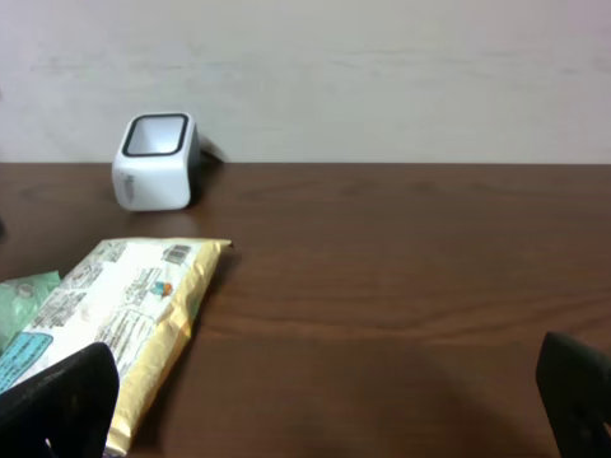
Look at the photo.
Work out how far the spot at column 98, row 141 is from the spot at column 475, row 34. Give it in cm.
approx. 53.6 cm
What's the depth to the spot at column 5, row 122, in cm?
approx. 61.6 cm
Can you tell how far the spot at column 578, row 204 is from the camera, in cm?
approx. 46.5 cm
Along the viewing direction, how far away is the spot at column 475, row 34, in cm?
approx. 48.5 cm
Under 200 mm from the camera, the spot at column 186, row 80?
no
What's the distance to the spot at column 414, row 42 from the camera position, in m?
approx. 0.498 m
